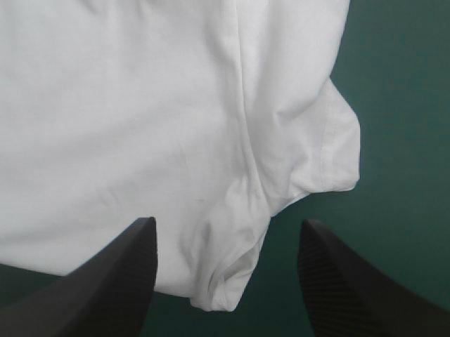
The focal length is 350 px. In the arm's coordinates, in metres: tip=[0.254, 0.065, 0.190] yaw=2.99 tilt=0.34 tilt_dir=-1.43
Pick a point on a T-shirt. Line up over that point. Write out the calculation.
T-shirt: pixel (195, 115)
Going straight down, the gripper lands at: (241, 199)
Offset right in the picture ≈ -0.032 m
Offset up in the picture ≈ 0.053 m
Picture right, in the arm's axes = (cos(yaw), sin(yaw)) = (cos(2.99), sin(2.99)) = (-0.989, 0.151)
Picture up, in the arm's axes = (-sin(yaw), cos(yaw)) = (-0.151, -0.989)
Move = offset right * picture right + offset up * picture up = -0.032 * (-0.989, 0.151) + 0.053 * (-0.151, -0.989) = (0.024, -0.057) m
New position = tip + move = (0.254, 0.065) + (0.024, -0.057) = (0.278, 0.008) m
Length of the move = sqrt(0.024^2 + (-0.057)^2) = 0.062 m
Lined up already (within 0.02 m)? 0.062 >= 0.02, so no
